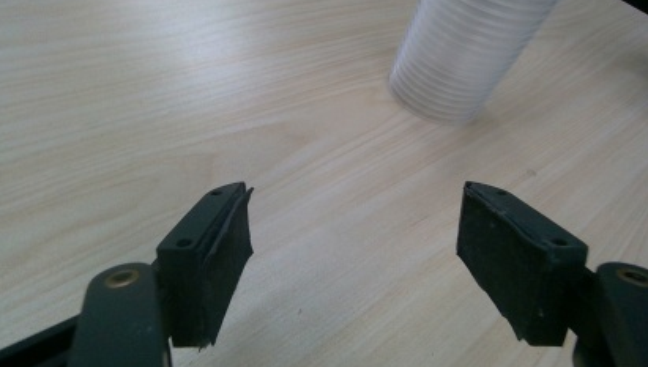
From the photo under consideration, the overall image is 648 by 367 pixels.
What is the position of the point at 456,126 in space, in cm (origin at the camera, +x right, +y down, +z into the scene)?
(9.0, -3.8, 23.2)

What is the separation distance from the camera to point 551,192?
0.21 meters

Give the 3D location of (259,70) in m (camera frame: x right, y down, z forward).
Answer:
(-0.044, -0.076, 0.230)

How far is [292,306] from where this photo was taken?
0.15m

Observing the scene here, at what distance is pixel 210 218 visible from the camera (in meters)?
0.08

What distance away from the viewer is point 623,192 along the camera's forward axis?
0.22 m

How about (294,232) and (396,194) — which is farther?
(396,194)

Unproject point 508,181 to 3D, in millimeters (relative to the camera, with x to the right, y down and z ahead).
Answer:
(114, -1, 211)

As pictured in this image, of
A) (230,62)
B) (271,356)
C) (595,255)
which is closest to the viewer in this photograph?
(271,356)

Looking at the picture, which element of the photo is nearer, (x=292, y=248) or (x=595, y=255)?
(x=292, y=248)

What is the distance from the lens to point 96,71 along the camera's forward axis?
0.20m

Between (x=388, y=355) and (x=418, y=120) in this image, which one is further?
(x=418, y=120)

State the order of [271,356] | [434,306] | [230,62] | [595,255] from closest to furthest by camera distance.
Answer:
[271,356], [434,306], [595,255], [230,62]

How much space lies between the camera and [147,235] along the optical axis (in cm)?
15.3

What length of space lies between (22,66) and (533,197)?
311mm

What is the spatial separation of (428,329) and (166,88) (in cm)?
19.4

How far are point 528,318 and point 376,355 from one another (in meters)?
0.08

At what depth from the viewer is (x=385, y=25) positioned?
0.954 ft

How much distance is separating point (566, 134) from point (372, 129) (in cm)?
15.0

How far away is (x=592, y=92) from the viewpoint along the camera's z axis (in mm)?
289

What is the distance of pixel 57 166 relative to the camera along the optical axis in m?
0.16

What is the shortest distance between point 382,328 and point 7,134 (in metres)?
0.20

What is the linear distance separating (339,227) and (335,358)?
0.195ft
